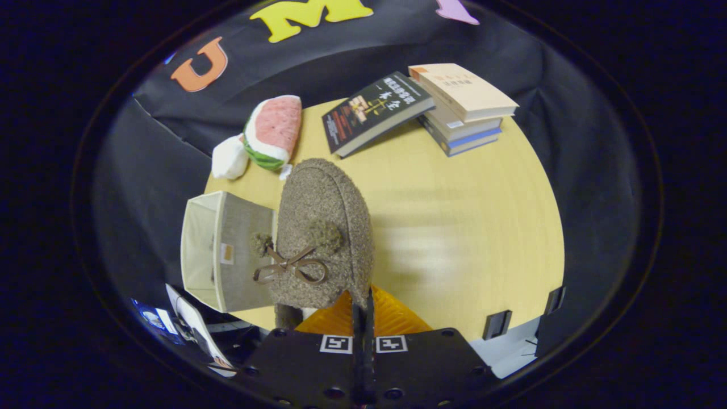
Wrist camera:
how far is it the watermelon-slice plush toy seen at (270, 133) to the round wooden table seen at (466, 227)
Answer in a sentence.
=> The distance of the watermelon-slice plush toy seen at (270, 133) from the round wooden table seen at (466, 227) is about 19.8 in.
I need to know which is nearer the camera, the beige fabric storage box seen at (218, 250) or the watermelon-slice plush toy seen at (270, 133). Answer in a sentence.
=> In the comparison between the beige fabric storage box seen at (218, 250) and the watermelon-slice plush toy seen at (270, 133), the closer to the camera is the beige fabric storage box.
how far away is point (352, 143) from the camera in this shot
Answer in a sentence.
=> Seen from the camera, point (352, 143) lies at a depth of 14.9 in.
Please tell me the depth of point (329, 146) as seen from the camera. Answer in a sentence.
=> From where the picture was taken, point (329, 146) is about 15.7 in away.
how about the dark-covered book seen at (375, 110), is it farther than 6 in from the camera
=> Yes
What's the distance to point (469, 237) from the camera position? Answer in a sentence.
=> Point (469, 237) has a depth from the camera of 11.9 in.
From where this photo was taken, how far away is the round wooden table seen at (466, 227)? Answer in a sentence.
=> From the lens, the round wooden table seen at (466, 227) is about 12.2 in away.
